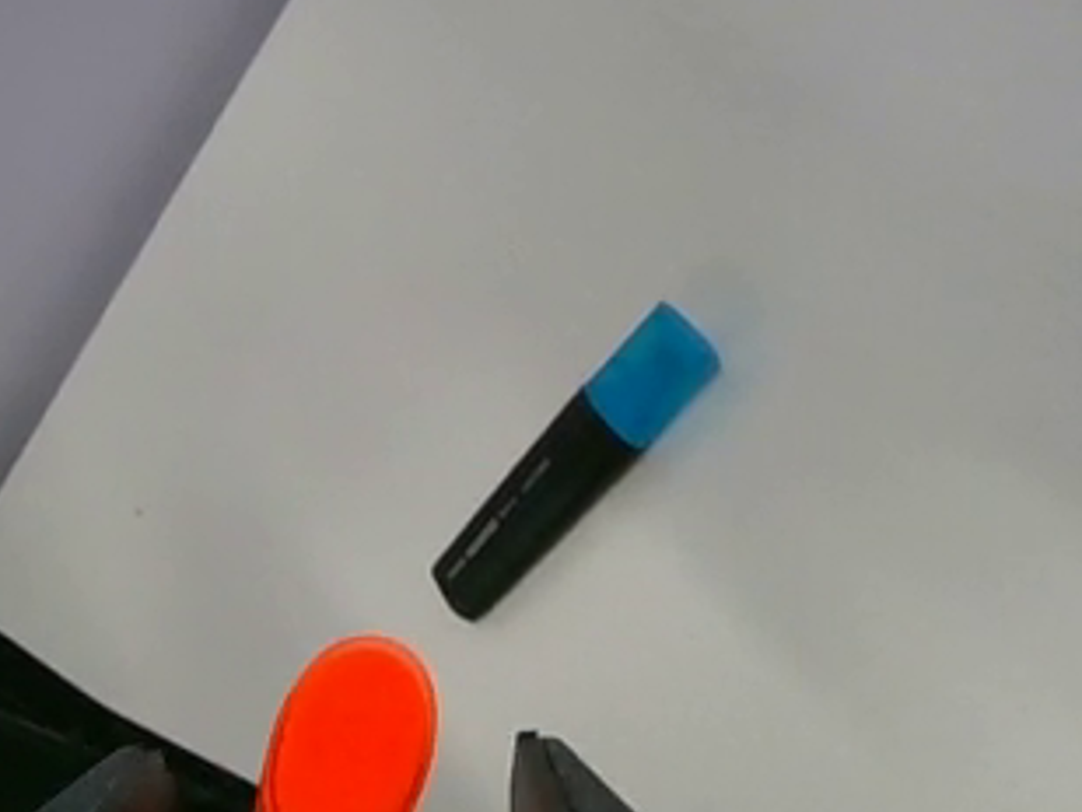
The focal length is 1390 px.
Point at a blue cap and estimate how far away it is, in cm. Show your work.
Location: (667, 362)
Endpoints: (607, 426), (695, 331)
Size in pixels = sqrt((695 - 607)^2 + (426 - 331)^2) = 129 px
Physical size ≈ 3.4 cm
Distance = focal length * physical size / size in pixels = 1390 * 3.4 / 129 = 36.6 cm
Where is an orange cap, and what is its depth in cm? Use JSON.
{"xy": [355, 736], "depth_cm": 13.3}
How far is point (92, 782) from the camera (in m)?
0.131
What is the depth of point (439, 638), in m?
0.421
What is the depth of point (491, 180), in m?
0.453
